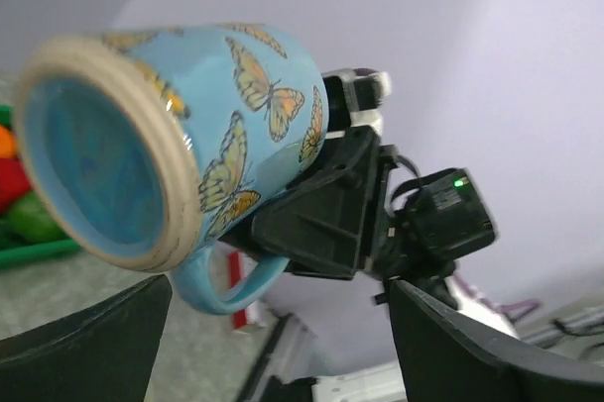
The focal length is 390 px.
Operator: To centre the mug in the shot, which way should the camera pan, left or right?
[A] left
[B] right
Robot: A
Operator: If a depth cutoff kept only the closer of the handle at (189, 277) and the mug, would the handle be cut out?
[A] no
[B] yes
Robot: B
